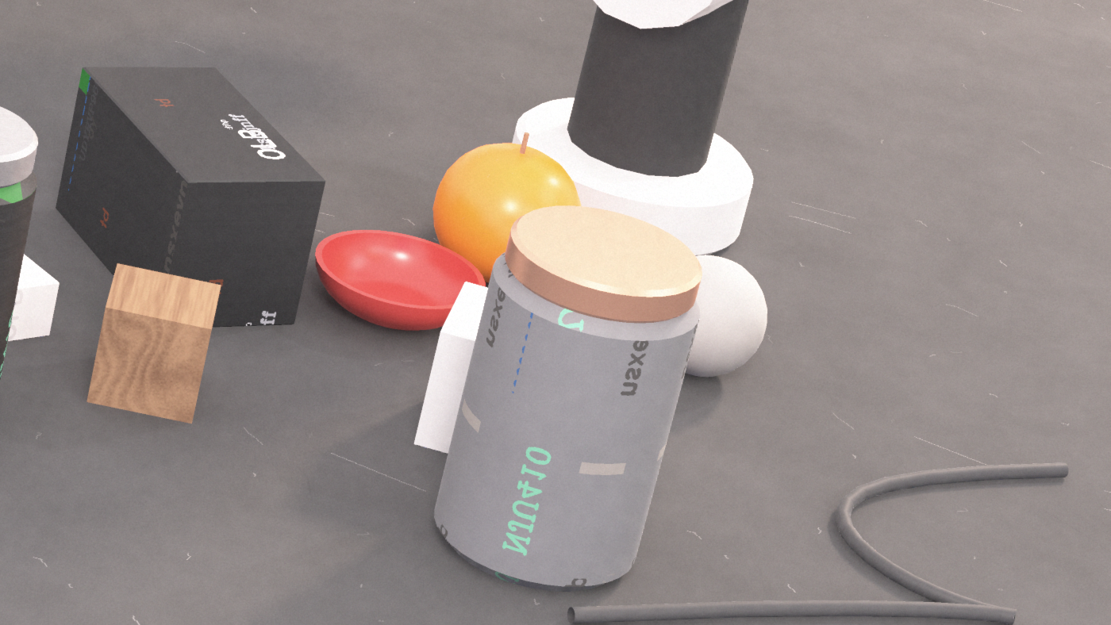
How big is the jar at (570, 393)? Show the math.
Actual span: about 15.8 cm
Opposite edges: (523, 585), (616, 213)
Span in pixels = sqrt((616 - 523)^2 + (585 - 213)^2) = 383 px
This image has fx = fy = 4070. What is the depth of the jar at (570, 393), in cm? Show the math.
Depth = focal length * actual span / span in pixels = 4070 * 15.8 / 383 = 167.9 cm
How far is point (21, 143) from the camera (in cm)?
163.7
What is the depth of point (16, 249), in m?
1.65
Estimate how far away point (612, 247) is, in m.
1.65
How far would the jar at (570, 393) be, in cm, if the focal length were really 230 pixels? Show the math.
Depth = focal length * actual span / span in pixels = 230 * 15.8 / 383 = 9.5 cm
